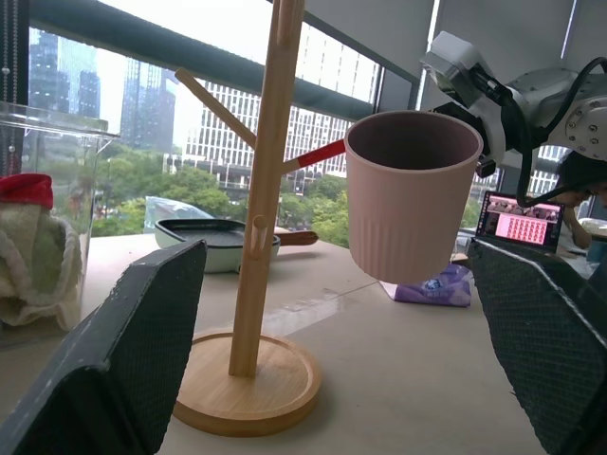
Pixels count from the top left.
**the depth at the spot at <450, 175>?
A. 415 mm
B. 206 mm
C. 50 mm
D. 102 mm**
B

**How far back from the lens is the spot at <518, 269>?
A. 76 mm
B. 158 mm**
A

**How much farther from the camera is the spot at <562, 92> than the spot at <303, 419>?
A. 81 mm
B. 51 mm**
B

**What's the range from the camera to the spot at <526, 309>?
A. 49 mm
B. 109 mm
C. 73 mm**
C

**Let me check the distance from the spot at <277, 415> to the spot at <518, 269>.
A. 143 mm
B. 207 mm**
B

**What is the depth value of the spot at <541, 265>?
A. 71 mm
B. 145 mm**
A

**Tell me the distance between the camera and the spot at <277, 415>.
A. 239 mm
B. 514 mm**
A

